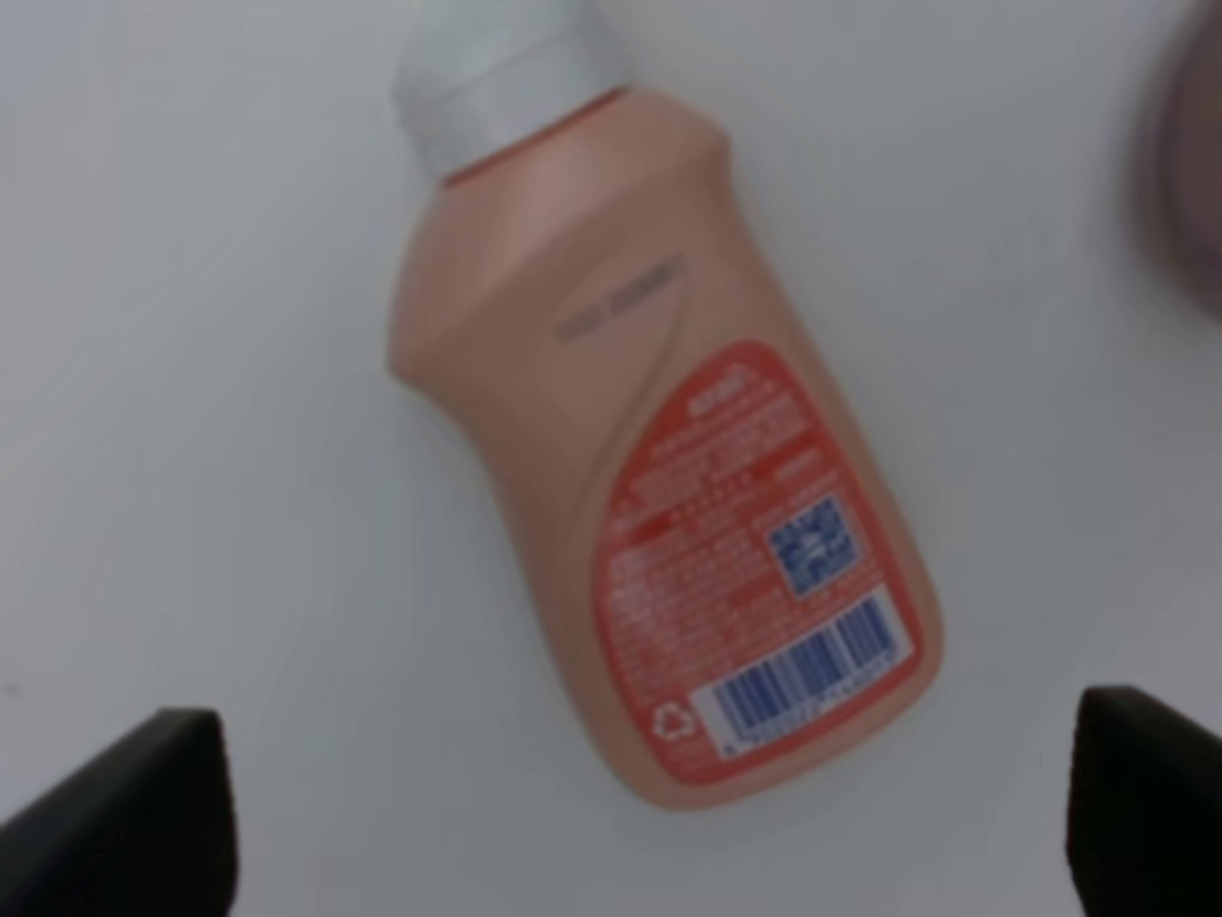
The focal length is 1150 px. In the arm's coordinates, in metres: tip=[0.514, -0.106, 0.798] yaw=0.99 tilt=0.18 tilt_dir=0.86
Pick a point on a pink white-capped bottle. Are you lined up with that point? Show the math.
Pink white-capped bottle: pixel (667, 514)
Going straight down, the gripper lands at: (593, 591)
Error right in the image ≈ 0.010 m
Error up in the image ≈ 0.010 m
Image right, in the arm's axes = (cos(yaw), sin(yaw)) = (cos(0.99), sin(0.99)) = (0.549, 0.836)
Image up, in the arm's axes = (-sin(yaw), cos(yaw)) = (-0.836, 0.549)
Move = error right · image right + error up · image up = 0.010 · (0.549, 0.836) + 0.010 · (-0.836, 0.549) = (-0.003, 0.014) m
Goal = tip + move = (0.514, -0.106) + (-0.003, 0.014) = (0.511, -0.092) m
Distance to move = √((-0.003)² + 0.014²) = 0.014 m
Lined up (within 0.02 m)? 0.014 < 0.02, so yes
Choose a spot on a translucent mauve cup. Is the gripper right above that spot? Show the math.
Translucent mauve cup: pixel (1192, 174)
Going straight down, the gripper lands at: (593, 591)
Error right in the image ≈ 0.100 m
Error up in the image ≈ 0.045 m
Image right, in the arm's axes = (cos(yaw), sin(yaw)) = (cos(0.99), sin(0.99)) = (0.549, 0.836)
Image up, in the arm's axes = (-sin(yaw), cos(yaw)) = (-0.836, 0.549)
Move = error right · image right + error up · image up = 0.100 · (0.549, 0.836) + 0.045 · (-0.836, 0.549) = (0.017, 0.108) m
Goal = tip + move = (0.514, -0.106) + (0.017, 0.108) = (0.531, 0.002) m
Distance to move = √(0.017² + 0.108²) = 0.109 m
Lined up (within 0.02 m)? 0.109 ≥ 0.02, so no
